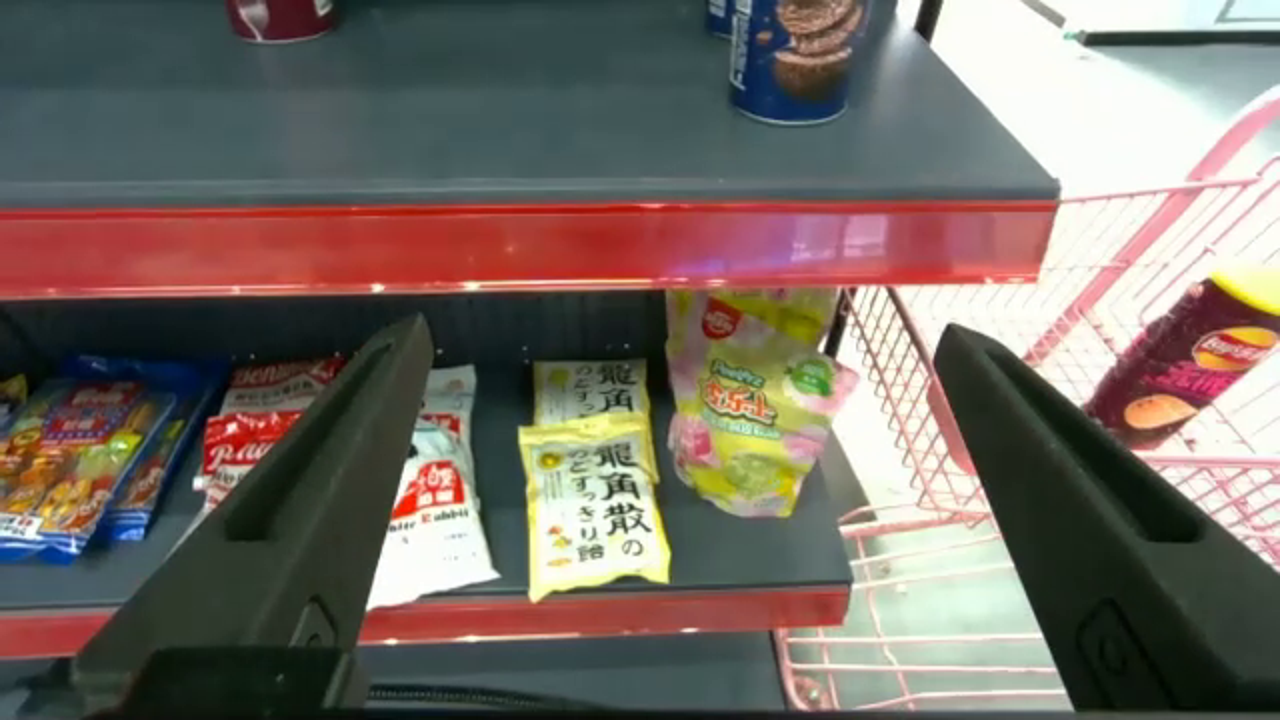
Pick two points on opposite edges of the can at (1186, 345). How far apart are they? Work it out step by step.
Physical size ≈ 7.7 cm
Opposite edges: (1161, 317), (1224, 389)
Apparent size = √((1224 − 1161)² + (389 − 317)²) = 96 px
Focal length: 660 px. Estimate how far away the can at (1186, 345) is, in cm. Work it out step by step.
Distance = focal length × physical size ÷ apparent size = 660 × 7.7 ÷ 96 = 52.9 cm
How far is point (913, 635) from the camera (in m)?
1.01
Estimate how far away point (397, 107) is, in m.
0.36
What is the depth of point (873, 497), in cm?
115.3
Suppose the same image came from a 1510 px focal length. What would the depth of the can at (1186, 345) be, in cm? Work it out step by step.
Distance = focal length × physical size ÷ apparent size = 1510 × 7.7 ÷ 96 = 121.1 cm
